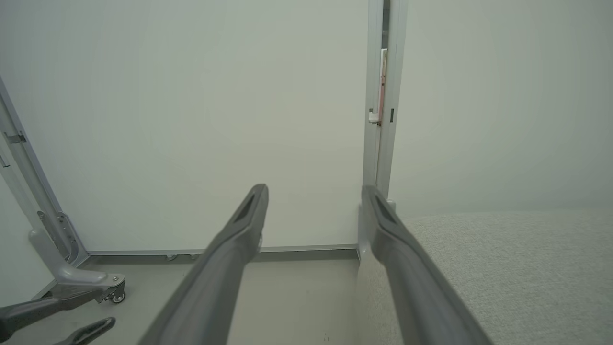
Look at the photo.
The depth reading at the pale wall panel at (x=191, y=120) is 608 mm.
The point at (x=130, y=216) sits 723 mm from the camera.
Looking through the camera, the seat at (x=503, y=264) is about 288 mm away.
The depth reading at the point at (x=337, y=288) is 690 mm.
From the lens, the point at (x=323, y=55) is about 548 mm away.
